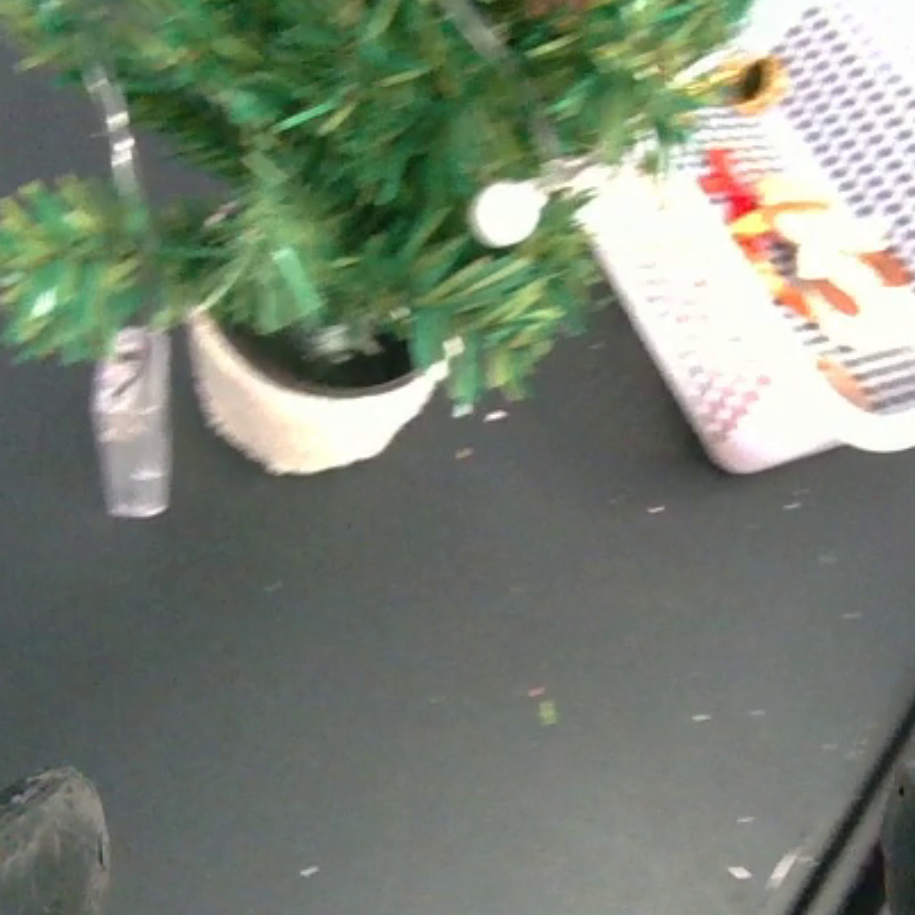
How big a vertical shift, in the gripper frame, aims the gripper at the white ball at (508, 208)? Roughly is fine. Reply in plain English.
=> That's 4 centimetres up, gripper frame.
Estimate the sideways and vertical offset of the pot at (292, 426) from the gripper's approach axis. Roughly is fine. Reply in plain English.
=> It's 8 centimetres left and 4 centimetres down.
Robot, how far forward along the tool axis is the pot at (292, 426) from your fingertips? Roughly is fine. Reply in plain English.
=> Still 24 centimetres.
